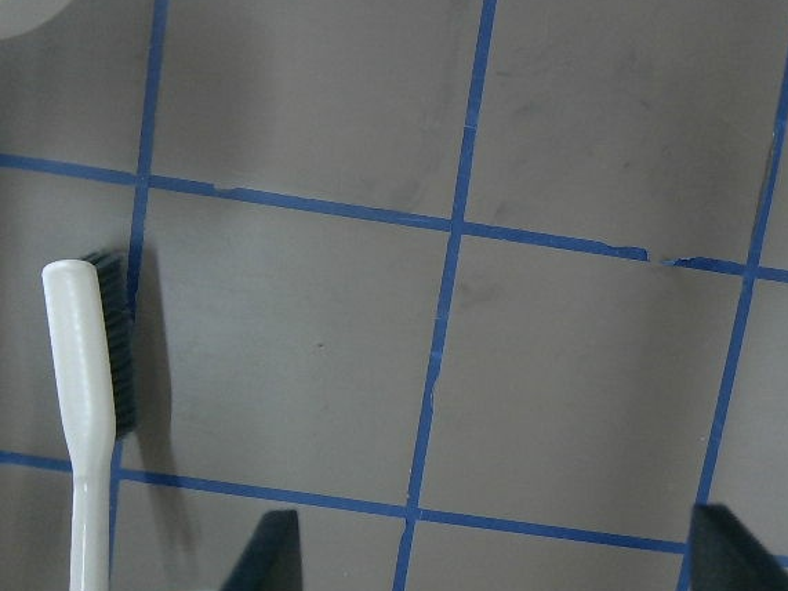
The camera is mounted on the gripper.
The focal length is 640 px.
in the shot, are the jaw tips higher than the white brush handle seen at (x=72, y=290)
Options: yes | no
no
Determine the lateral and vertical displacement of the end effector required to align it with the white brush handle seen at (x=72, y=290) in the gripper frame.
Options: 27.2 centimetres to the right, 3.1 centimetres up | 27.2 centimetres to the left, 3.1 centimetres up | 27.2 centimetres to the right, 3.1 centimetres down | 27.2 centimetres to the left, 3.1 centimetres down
27.2 centimetres to the left, 3.1 centimetres up
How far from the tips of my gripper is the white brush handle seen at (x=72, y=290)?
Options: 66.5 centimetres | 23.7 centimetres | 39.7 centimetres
39.7 centimetres
